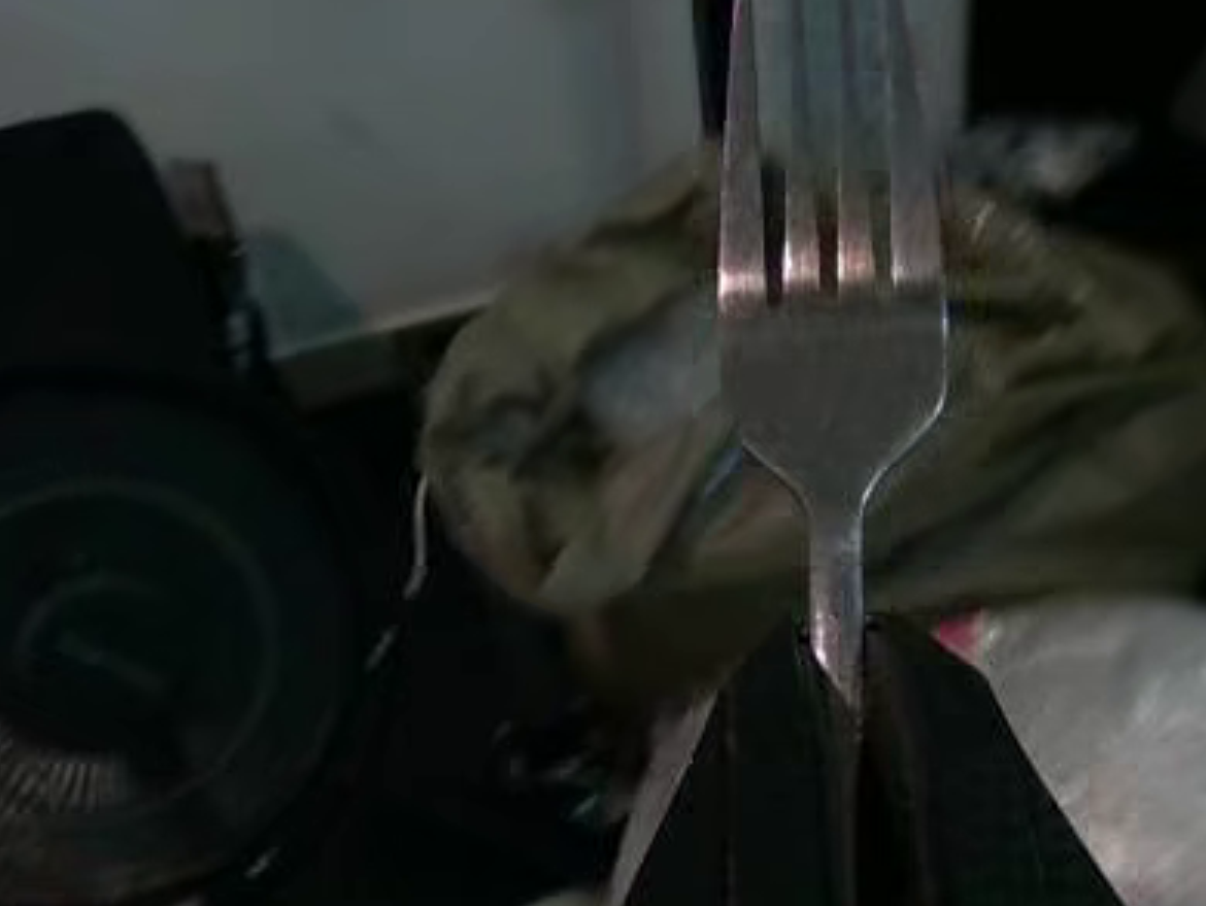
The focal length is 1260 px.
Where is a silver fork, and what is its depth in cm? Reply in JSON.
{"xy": [833, 332], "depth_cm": 12.6}
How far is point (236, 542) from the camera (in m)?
0.728
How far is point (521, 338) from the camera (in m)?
0.948
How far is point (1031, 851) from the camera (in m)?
0.077
